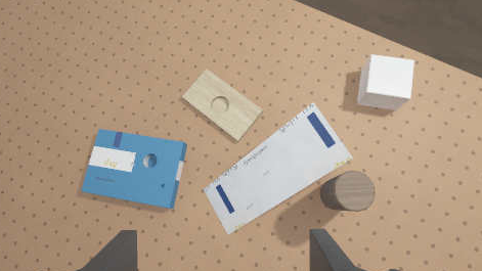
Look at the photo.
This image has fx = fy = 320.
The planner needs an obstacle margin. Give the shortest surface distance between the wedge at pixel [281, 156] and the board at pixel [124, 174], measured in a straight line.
3 cm.
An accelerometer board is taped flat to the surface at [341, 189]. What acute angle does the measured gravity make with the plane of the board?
89°.
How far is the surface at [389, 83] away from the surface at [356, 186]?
12 cm.
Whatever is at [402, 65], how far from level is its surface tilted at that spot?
0°.
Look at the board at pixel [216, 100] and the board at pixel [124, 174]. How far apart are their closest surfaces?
4 cm.
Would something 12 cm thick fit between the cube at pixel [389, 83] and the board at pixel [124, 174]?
Yes.
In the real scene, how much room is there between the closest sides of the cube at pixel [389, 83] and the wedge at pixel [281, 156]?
6 cm.
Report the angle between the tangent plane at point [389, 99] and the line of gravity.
2°.
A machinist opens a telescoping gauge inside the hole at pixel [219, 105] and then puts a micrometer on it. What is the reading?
2 cm.
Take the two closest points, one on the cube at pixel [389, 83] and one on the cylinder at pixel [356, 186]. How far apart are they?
9 cm.
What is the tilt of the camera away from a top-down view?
14°.
